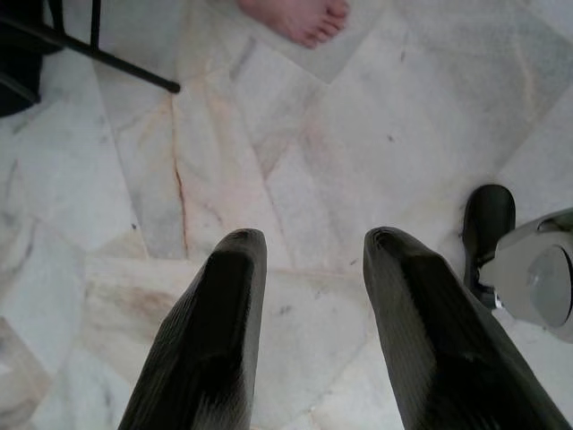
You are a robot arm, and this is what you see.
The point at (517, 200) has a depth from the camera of fifty-nine centimetres.
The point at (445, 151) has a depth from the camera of sixty-one centimetres.
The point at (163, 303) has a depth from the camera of seventy-seven centimetres.
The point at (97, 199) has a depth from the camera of eighty-five centimetres.
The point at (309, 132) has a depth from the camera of sixty-nine centimetres.
